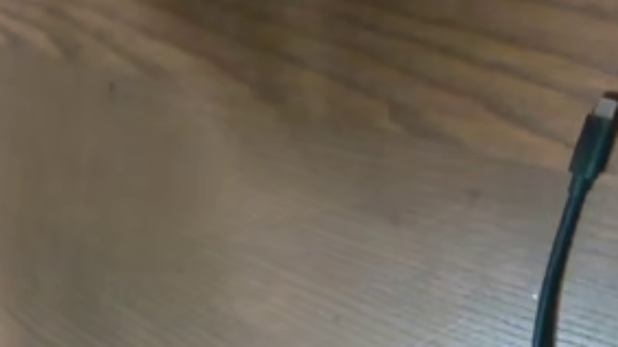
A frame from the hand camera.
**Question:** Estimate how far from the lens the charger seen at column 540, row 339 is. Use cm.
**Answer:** Close to 26.1 centimeters.

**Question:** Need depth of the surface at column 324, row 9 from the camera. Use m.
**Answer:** That's 0.335 meters.

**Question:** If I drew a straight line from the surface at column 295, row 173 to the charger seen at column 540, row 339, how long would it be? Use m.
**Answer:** About 0.139 meters, straight-line.

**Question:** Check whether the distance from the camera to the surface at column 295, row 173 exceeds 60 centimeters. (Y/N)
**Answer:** N

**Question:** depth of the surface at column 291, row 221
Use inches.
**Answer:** It's roughly 13.4 inches from the lens.

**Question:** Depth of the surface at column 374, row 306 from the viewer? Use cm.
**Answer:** 31.1 centimeters from the camera.

